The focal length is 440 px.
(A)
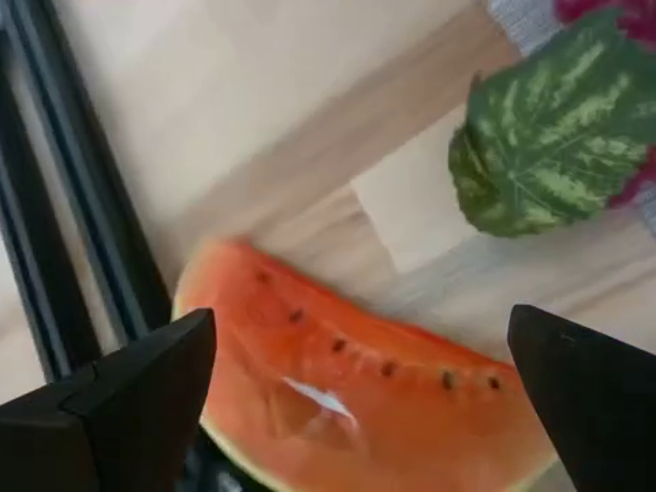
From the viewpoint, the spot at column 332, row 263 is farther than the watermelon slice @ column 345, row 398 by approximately 3.1 cm.
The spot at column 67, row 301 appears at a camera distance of 21.9 cm.
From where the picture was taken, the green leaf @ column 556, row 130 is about 10.3 cm away.
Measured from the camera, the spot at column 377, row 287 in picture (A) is 17.0 cm away.
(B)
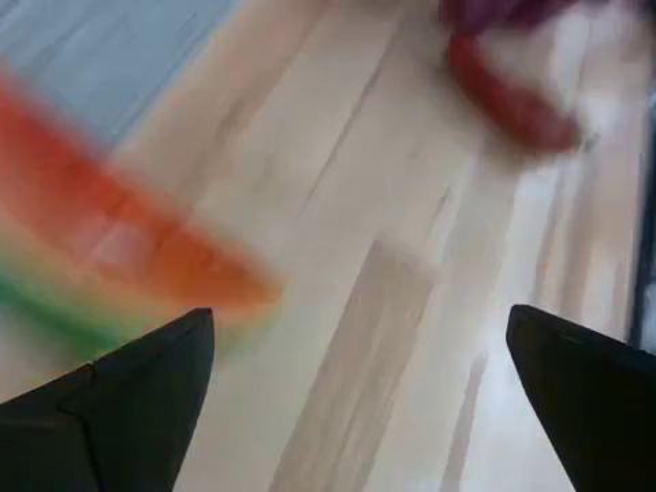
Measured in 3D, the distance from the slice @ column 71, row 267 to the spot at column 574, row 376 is 17.0 cm.
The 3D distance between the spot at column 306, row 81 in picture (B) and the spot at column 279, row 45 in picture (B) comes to 2.4 cm.
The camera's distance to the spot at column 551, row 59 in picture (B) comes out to 39.9 cm.
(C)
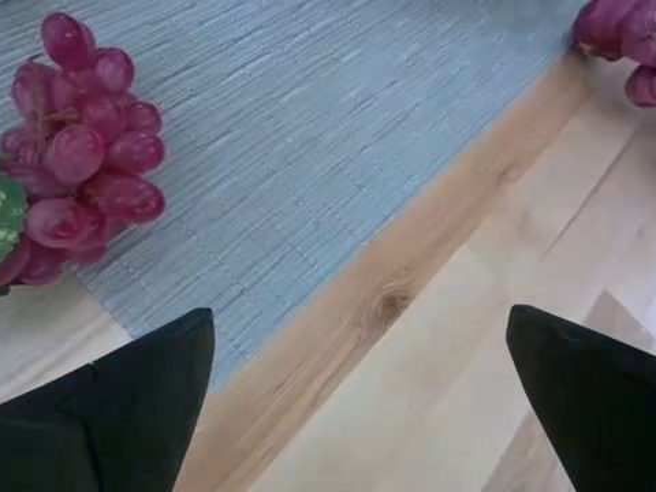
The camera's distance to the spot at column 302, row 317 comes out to 22.1 cm.
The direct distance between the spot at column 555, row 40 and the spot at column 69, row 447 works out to 42.5 cm.
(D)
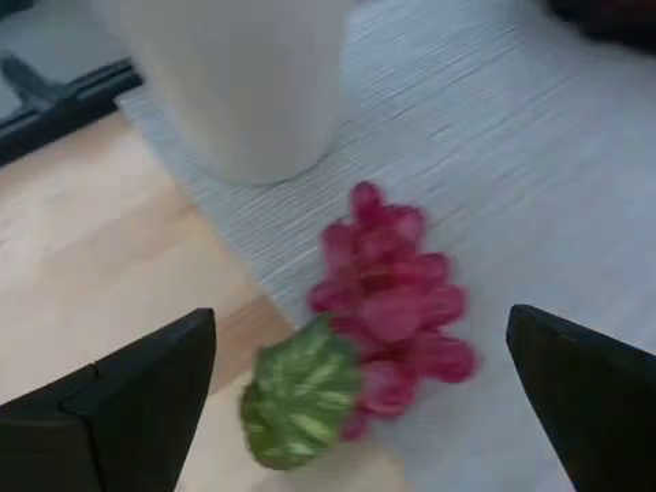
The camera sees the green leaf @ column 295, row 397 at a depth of 15.5 cm.
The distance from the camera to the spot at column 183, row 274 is 24.2 cm.
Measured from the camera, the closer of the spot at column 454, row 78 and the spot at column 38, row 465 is the spot at column 38, row 465.
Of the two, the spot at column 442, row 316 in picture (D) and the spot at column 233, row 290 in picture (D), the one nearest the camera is the spot at column 442, row 316 in picture (D).
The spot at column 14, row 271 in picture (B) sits 15.9 cm from the camera.
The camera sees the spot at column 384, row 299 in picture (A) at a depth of 16.9 cm.
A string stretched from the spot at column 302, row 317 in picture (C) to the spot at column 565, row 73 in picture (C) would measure 29.6 cm.
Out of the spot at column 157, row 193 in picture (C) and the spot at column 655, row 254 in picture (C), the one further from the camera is the spot at column 655, row 254 in picture (C).
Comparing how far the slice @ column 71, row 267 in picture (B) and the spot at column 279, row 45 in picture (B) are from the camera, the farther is the spot at column 279, row 45 in picture (B).
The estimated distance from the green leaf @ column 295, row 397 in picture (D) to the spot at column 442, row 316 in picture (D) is 6.4 cm.
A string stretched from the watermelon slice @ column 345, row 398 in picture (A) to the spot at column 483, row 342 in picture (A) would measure 5.2 cm.
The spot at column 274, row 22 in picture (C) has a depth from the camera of 27.6 cm.
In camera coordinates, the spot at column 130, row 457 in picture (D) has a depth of 6.8 cm.
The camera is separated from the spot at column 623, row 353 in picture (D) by 7.8 cm.
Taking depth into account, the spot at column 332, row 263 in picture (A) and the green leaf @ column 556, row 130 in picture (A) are 9.7 cm apart.
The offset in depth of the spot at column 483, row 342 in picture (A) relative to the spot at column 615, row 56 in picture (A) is 6.0 cm.
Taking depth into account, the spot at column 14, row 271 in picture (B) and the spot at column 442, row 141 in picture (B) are 24.9 cm apart.
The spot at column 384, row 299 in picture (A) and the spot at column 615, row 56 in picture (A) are 10.4 cm apart.
